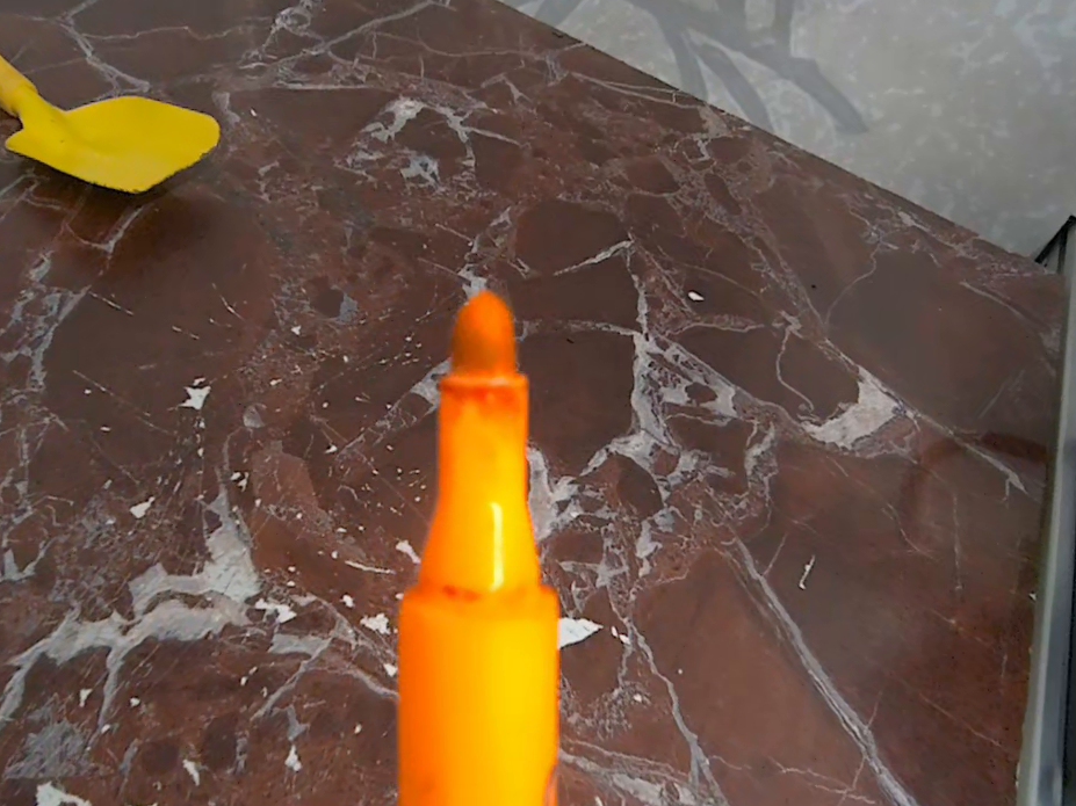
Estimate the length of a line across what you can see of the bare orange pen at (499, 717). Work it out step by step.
Real span ≈ 1.4 cm
Edges: (398, 716), (556, 718)
Span in pixels = sqrt((556 - 398)^2 + (718 - 716)^2) = 158 px
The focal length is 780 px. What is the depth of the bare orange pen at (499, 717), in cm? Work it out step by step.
Depth = focal length * real span / span in pixels = 780 * 1.4 / 158 = 6.9 cm
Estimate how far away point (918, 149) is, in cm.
55.4
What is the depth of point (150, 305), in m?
0.319
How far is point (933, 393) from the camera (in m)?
0.381
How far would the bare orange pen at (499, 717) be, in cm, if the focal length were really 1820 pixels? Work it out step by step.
Depth = focal length * real span / span in pixels = 1820 * 1.4 / 158 = 16.1 cm
